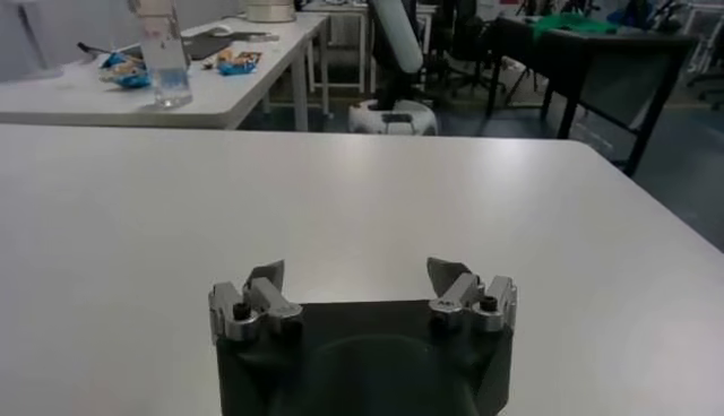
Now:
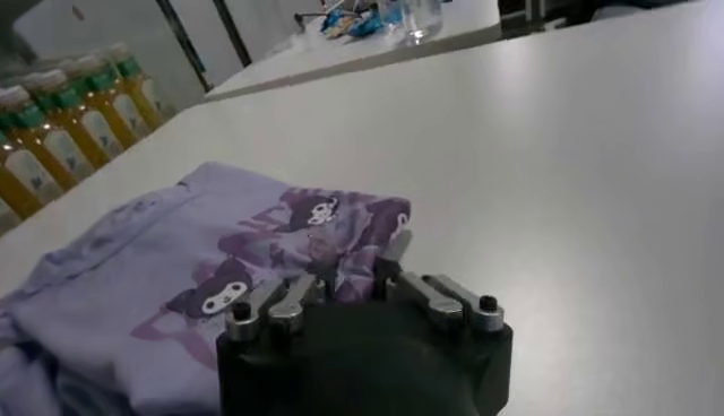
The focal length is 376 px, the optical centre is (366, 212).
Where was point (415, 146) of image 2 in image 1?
[55, 211]
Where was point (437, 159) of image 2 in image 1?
[58, 227]
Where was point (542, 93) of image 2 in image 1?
[186, 180]
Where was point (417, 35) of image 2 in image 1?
[166, 104]
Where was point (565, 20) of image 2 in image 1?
[379, 100]
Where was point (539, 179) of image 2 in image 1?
[111, 252]
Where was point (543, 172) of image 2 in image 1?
[119, 247]
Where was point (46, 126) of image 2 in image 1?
out of view
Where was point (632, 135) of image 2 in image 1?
[200, 225]
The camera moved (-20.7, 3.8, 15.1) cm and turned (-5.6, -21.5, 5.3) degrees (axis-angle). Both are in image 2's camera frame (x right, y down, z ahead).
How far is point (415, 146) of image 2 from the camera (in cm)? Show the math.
In image 1: (55, 211)
Lens distortion: small
With the camera's turn undone = (55, 211) rotated by (5.6, 21.5, -5.3) degrees = (242, 195)
Parallax in x = 242 - 415 = -173 px
Pixels from centre = 242 - 366 = -124 px
Depth = (focal length × move right - pixels from centre × move ahead) / parallax = (376 × (-20.7) - (-124) × 15.1) / (-173) = (-7783.2 - (-1872.4)) / (-173) = -5910.8 / (-173) = 34.2 cm
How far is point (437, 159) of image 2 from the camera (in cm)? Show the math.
In image 1: (58, 227)
Lens distortion: small
With the camera's turn undone = (58, 227) rotated by (5.6, 21.5, -5.3) degrees = (246, 208)
Parallax in x = 246 - 437 = -191 px
Pixels from centre = 246 - 366 = -120 px
Depth = (focal length × move right - pixels from centre × move ahead) / parallax = (376 × (-20.7) - (-120) × 15.1) / (-191) = (-7783.2 - (-1812)) / (-191) = -5971.2 / (-191) = 31.3 cm
